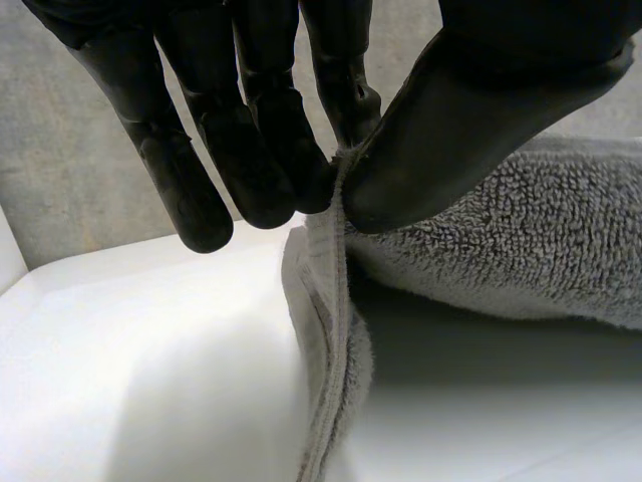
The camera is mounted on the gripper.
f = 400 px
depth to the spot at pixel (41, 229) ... 56.9 centimetres.
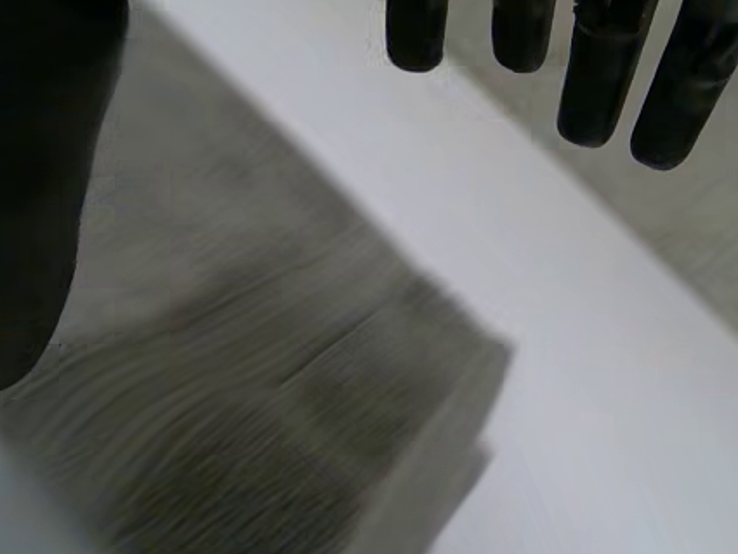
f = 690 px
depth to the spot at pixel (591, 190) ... 64.3 centimetres.
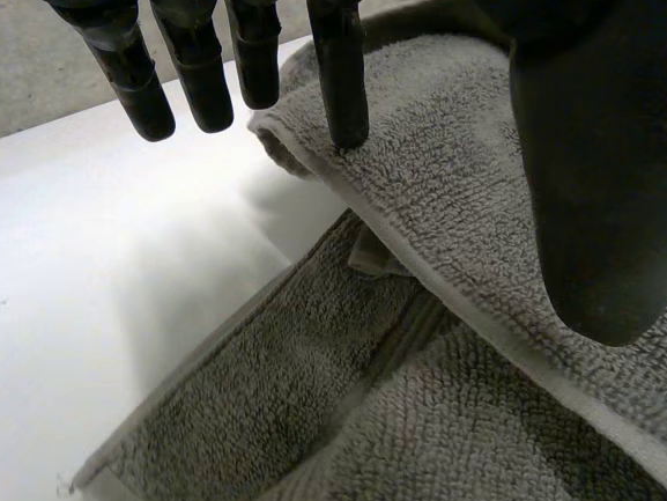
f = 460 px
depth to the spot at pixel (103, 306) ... 22.9 centimetres.
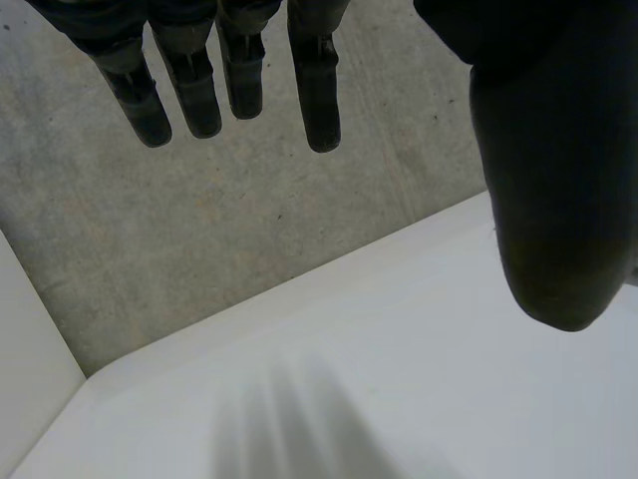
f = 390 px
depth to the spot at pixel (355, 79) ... 61.9 centimetres.
